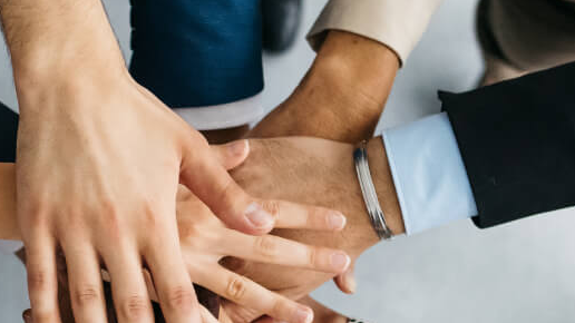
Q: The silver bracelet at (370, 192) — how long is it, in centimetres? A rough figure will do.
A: 7 centimetres
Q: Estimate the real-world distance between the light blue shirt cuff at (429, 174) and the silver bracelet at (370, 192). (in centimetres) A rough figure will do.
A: 5 centimetres
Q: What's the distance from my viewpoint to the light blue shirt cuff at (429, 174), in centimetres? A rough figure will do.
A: 87 centimetres
